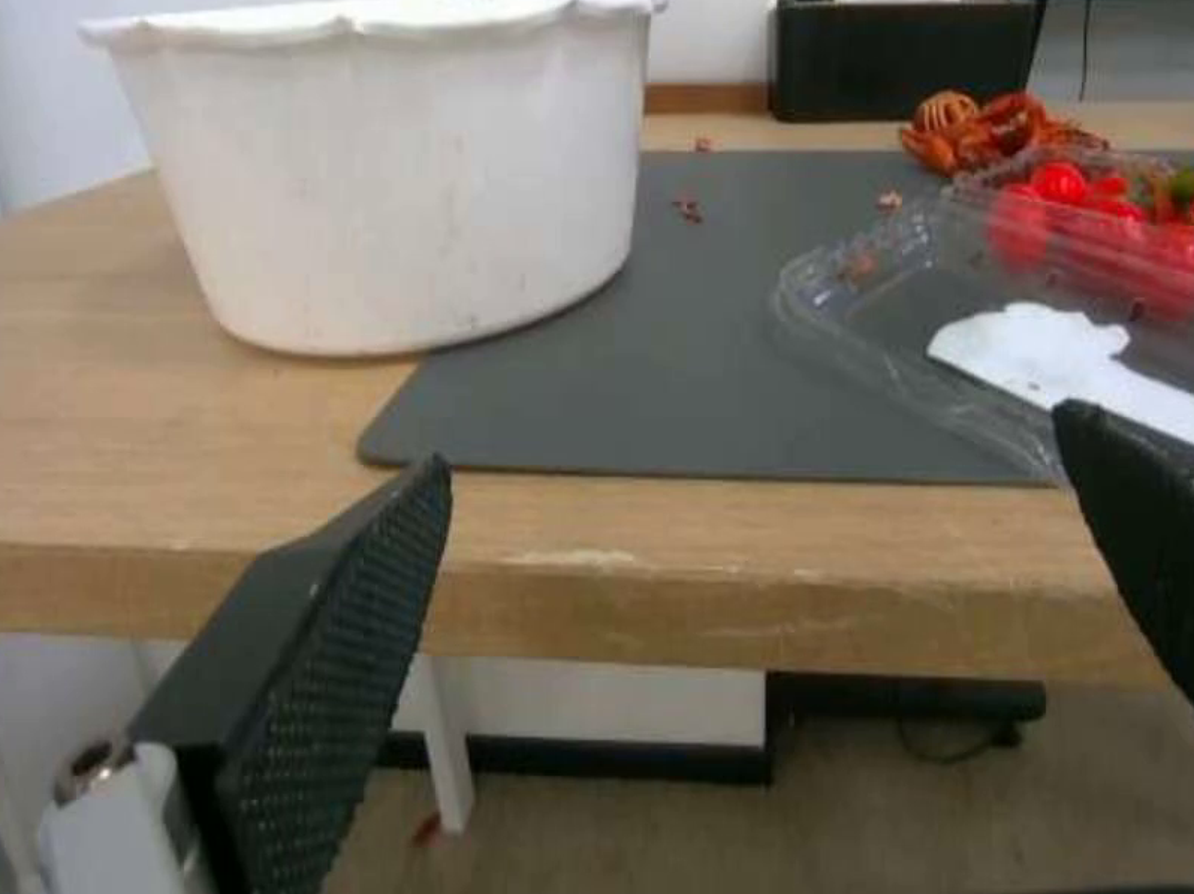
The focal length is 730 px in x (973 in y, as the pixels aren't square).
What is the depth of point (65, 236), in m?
0.43
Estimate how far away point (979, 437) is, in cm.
20.7
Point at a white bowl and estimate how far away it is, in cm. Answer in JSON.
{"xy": [400, 174], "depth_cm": 23.8}
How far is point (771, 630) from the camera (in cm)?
17.3
